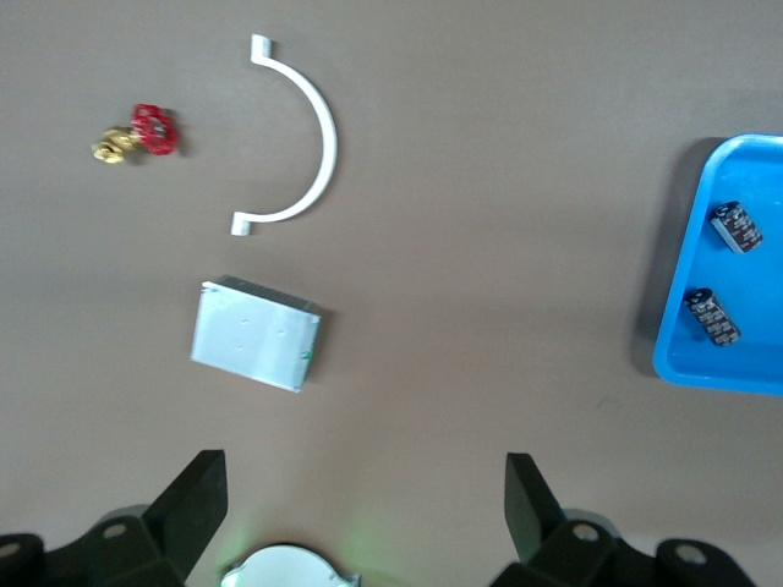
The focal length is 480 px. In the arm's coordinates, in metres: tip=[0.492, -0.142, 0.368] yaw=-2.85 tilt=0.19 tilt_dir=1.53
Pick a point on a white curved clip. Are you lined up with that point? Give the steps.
White curved clip: pixel (259, 43)
Where the gripper would land: (407, 263)
Offset right in the picture ≈ -0.137 m
Offset up in the picture ≈ 0.222 m
Picture right, in the arm's axes = (cos(yaw), sin(yaw)) = (cos(-2.85), sin(-2.85)) = (-0.958, -0.287)
Picture up, in the arm's axes = (-sin(yaw), cos(yaw)) = (0.287, -0.958)
Move = offset right × picture right + offset up × picture up = -0.137 × (-0.958, -0.287) + 0.222 × (0.287, -0.958) = (0.195, -0.173) m
Goal = tip + move = (0.492, -0.142) + (0.195, -0.173) = (0.687, -0.315) m
Length of the move = √(0.195² + (-0.173)²) = 0.261 m
Lined up (within 0.02 m)? 0.261 ≥ 0.02, so no
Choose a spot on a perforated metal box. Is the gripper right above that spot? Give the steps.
Perforated metal box: pixel (257, 330)
Where the gripper would land: (407, 263)
Offset right in the picture ≈ -0.164 m
Offset up in the picture ≈ -0.068 m
Picture right, in the arm's axes = (cos(yaw), sin(yaw)) = (cos(-2.85), sin(-2.85)) = (-0.958, -0.287)
Picture up, in the arm's axes = (-sin(yaw), cos(yaw)) = (0.287, -0.958)
Move = offset right × picture right + offset up × picture up = -0.164 × (-0.958, -0.287) + (-0.068) × (0.287, -0.958) = (0.138, 0.112) m
Goal = tip + move = (0.492, -0.142) + (0.138, 0.112) = (0.630, -0.030) m
Length of the move = √(0.138² + 0.112²) = 0.178 m
Lined up (within 0.02 m)? 0.178 ≥ 0.02, so no
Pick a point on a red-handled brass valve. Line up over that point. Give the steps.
Red-handled brass valve: pixel (151, 131)
Where the gripper would land: (407, 263)
Offset right in the picture ≈ -0.246 m
Offset up in the picture ≈ 0.143 m
Picture right, in the arm's axes = (cos(yaw), sin(yaw)) = (cos(-2.85), sin(-2.85)) = (-0.958, -0.287)
Picture up, in the arm's axes = (-sin(yaw), cos(yaw)) = (0.287, -0.958)
Move = offset right × picture right + offset up × picture up = -0.246 × (-0.958, -0.287) + 0.143 × (0.287, -0.958) = (0.277, -0.066) m
Goal = tip + move = (0.492, -0.142) + (0.277, -0.066) = (0.769, -0.208) m
Length of the move = √(0.277² + (-0.066)²) = 0.285 m
Lined up already (within 0.02 m)? 0.285 ≥ 0.02, so no
